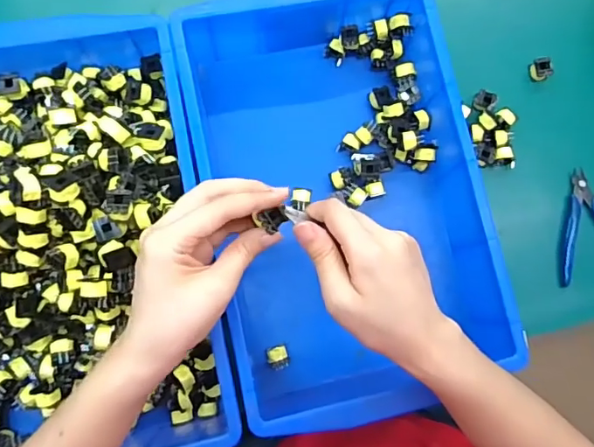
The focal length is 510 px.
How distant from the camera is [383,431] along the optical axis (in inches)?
20.52

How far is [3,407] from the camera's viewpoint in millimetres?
442

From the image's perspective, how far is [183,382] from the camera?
42.9 centimetres

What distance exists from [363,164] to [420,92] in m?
0.094

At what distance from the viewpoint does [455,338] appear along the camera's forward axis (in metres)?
0.347

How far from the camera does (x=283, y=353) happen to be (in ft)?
1.510

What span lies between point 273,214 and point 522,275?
33.7 cm

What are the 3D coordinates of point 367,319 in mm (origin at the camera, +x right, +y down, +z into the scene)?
(46, 61, 323)

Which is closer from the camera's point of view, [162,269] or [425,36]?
[162,269]

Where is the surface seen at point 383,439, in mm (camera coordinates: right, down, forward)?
(90, 219, 516)

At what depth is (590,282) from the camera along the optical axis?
50.1cm

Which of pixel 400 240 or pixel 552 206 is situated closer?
pixel 400 240

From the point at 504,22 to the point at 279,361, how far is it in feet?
1.385

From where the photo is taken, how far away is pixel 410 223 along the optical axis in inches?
20.13

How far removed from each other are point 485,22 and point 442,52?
0.150 meters

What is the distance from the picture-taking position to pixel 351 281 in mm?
325

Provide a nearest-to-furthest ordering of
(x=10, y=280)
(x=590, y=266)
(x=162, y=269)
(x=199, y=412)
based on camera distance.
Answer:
(x=162, y=269), (x=10, y=280), (x=199, y=412), (x=590, y=266)

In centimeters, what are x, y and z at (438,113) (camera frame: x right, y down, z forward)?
(13.3, -10.3, 46.4)

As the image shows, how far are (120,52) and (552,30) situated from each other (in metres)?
0.441

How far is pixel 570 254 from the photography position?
1.641 feet

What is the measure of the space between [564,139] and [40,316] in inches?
20.67

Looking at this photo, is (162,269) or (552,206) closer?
(162,269)

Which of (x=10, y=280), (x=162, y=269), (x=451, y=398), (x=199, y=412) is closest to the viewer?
(x=162, y=269)
